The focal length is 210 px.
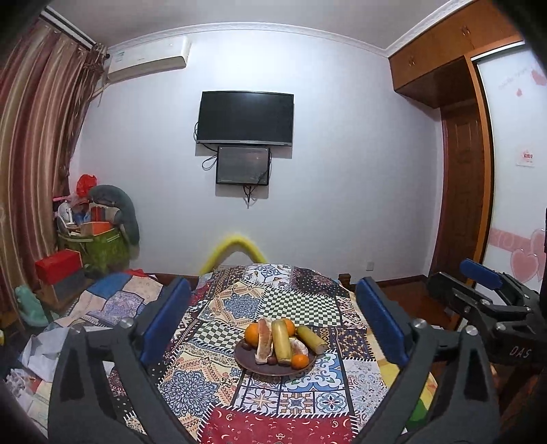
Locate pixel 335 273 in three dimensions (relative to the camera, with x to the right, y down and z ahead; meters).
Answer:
(0.559, 0.484, 1.834)

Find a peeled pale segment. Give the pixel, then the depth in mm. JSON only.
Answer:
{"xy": [298, 347], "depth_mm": 419}

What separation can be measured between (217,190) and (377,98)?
1.70m

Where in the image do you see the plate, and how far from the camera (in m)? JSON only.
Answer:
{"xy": [245, 364], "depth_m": 0.376}

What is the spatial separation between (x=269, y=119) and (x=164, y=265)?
1.49 m

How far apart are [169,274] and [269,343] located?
33.16 inches

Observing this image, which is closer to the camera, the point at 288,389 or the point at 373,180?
the point at 288,389

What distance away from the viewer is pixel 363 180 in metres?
1.70

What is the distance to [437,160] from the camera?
1.76 m

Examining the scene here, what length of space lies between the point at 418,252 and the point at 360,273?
0.80 metres

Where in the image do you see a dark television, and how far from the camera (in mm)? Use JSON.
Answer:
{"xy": [245, 118], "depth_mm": 1440}

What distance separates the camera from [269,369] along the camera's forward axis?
0.38 metres

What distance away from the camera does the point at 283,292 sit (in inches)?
29.74

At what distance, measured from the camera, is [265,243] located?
1700mm

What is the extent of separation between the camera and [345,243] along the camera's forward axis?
5.870ft

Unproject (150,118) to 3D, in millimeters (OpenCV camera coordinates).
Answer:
(-1047, -869, 1407)

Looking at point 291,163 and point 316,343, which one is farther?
point 291,163

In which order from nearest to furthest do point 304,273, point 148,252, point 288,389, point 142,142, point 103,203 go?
point 288,389 → point 304,273 → point 103,203 → point 142,142 → point 148,252

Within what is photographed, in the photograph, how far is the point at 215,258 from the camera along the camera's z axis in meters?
1.65

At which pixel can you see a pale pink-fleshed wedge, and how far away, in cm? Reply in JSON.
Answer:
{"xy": [264, 342], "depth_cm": 42.3}

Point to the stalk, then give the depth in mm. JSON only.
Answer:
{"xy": [281, 343], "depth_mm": 416}

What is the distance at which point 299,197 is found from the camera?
1.67 m

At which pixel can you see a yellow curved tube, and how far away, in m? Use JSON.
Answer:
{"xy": [234, 240], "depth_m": 1.642}
